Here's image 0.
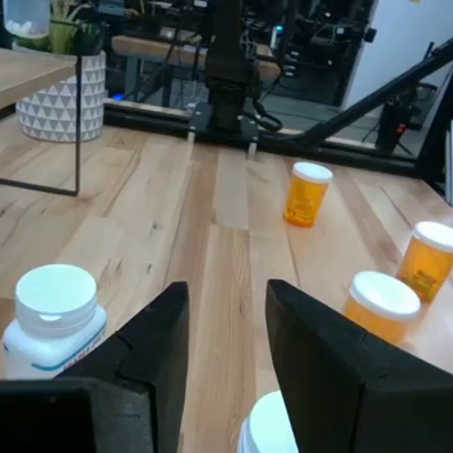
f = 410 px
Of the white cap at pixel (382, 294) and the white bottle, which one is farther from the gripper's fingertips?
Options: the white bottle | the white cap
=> the white cap
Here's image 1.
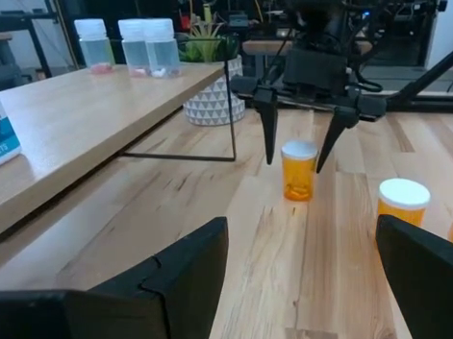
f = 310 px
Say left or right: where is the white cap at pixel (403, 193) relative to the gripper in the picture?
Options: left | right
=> right
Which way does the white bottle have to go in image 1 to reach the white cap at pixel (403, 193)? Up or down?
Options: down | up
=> down
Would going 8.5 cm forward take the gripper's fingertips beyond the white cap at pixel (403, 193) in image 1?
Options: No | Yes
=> No
